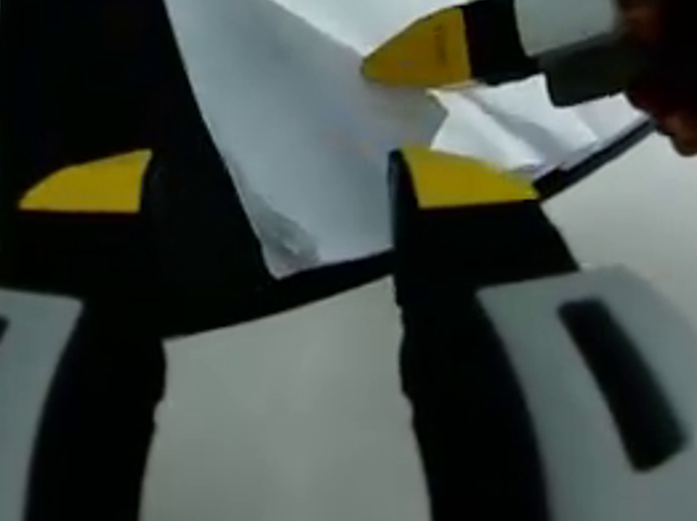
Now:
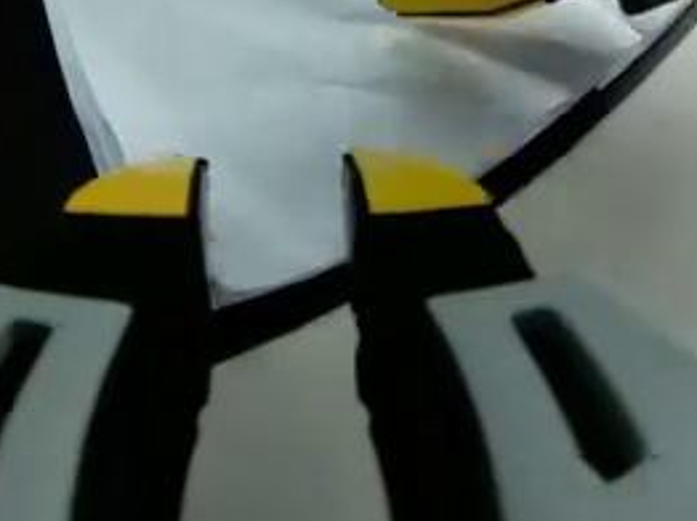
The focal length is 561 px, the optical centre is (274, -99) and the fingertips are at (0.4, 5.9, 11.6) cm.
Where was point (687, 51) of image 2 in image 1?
[635, 152]
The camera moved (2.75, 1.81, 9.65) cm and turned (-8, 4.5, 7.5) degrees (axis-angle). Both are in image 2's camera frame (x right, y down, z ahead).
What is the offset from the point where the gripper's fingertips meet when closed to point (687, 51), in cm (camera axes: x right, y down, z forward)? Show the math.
In image 1: (635, 152)
Lens distortion: too large to triangulate
Depth by eye ≈ 18.1 cm
Right of the camera ≈ 17.3 cm
Down from the camera ≈ 6.3 cm
From the fingertips = (right, down, depth) - fingertips = (17.3, 6.3, 18.1) - (0.4, 5.9, 11.6) = (16.9, 0.4, 6.5) cm
If I closed now, would that point be between the fingertips? no
